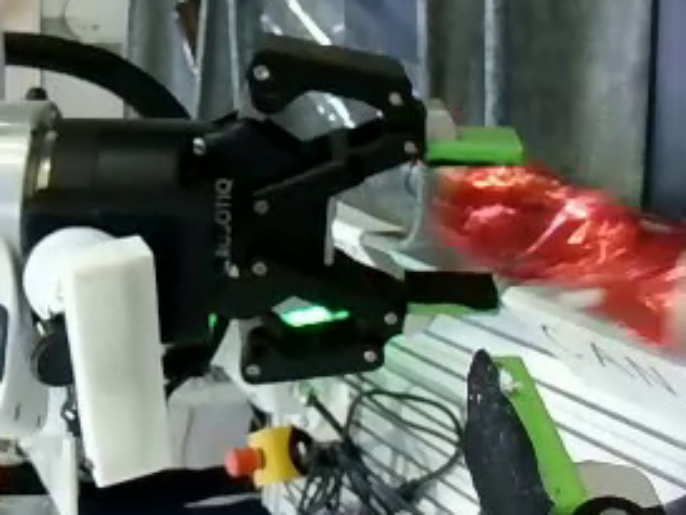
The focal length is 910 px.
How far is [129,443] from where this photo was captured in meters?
0.270

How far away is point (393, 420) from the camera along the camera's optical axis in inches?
39.17

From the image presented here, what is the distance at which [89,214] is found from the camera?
0.299 meters

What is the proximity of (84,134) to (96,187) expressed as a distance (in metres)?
0.022

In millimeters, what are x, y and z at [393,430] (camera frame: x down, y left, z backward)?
(191, -58, -1002)

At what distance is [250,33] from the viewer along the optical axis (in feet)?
2.527

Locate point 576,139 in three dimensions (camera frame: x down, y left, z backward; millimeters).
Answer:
(-66, -136, -517)

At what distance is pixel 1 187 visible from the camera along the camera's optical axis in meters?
0.291

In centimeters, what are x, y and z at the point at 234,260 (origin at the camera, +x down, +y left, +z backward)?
(0.1, 3.9, -33.2)

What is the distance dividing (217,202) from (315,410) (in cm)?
82.2

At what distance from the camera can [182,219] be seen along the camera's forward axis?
0.310 metres

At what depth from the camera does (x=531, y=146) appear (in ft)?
1.652

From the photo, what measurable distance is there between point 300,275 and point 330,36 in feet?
1.560

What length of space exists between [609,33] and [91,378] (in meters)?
0.364

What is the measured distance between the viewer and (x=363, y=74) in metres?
0.312

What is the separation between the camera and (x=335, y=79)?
31.2cm

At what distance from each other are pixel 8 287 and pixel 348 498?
2.842 ft
